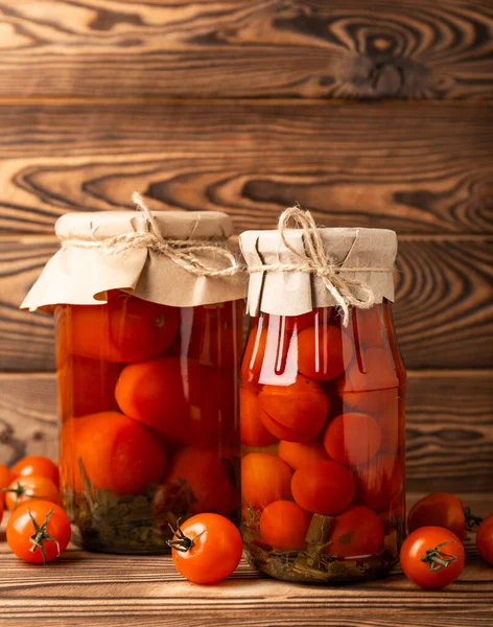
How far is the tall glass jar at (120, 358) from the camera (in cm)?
90.6
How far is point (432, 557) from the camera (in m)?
0.837
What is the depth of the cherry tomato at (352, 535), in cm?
84.0
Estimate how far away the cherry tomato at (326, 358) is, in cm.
84.0
